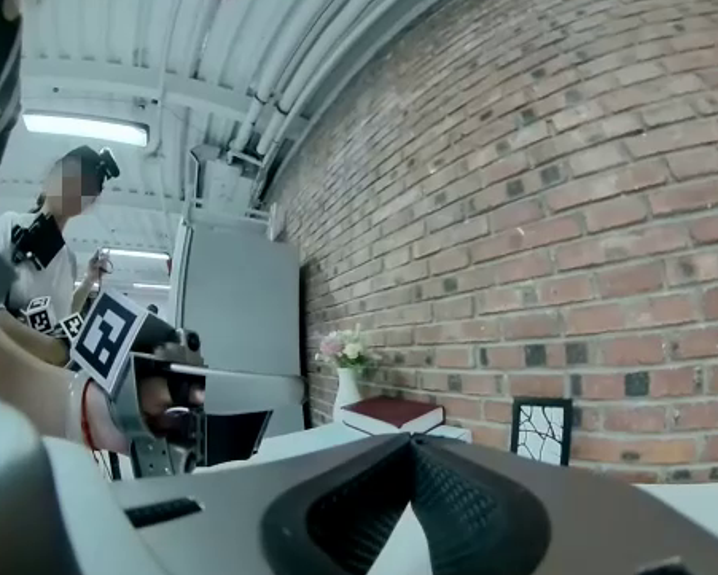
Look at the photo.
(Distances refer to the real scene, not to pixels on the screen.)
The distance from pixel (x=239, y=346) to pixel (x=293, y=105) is 1501 mm.
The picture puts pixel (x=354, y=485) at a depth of 60 mm.
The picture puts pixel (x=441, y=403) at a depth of 526 mm.
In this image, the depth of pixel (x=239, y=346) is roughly 967 mm.
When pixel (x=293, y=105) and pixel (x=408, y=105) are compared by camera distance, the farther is pixel (x=293, y=105).
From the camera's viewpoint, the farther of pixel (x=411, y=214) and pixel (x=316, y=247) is pixel (x=316, y=247).
